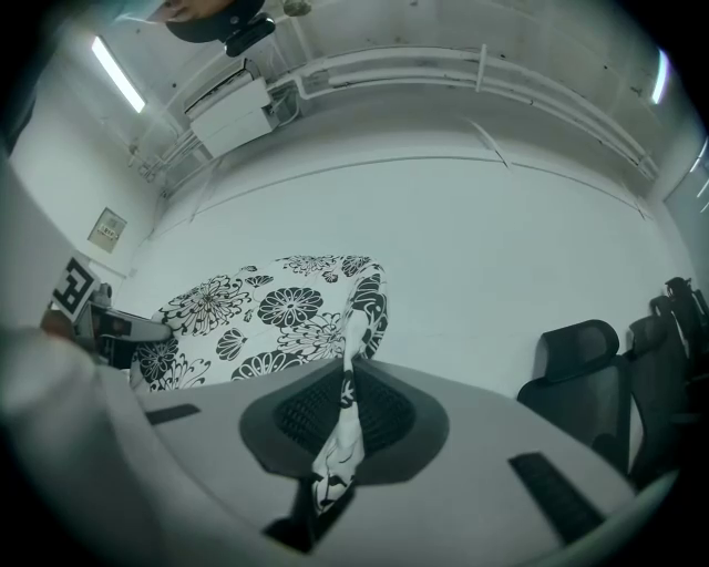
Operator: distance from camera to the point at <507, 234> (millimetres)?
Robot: 185 mm
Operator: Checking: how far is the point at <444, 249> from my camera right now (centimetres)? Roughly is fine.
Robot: 20 cm
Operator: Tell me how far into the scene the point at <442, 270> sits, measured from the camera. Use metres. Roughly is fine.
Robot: 0.19 m
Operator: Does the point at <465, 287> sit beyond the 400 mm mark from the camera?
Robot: no
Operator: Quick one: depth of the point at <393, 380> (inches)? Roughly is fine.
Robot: 3 in
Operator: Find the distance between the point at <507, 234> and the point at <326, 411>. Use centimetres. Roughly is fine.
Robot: 29 cm
